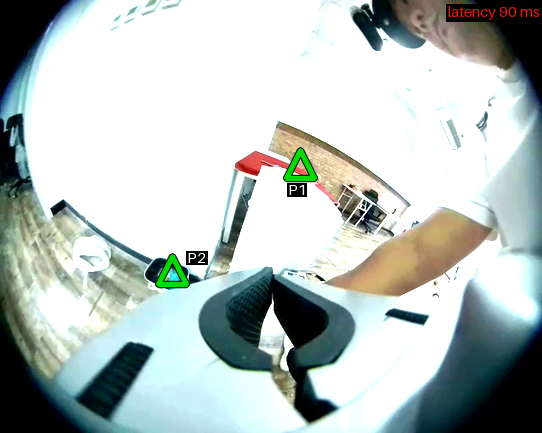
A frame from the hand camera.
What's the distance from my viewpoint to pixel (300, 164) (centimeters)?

279.0

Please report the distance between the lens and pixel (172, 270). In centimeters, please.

61.9

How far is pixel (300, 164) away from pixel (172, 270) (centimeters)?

290.6

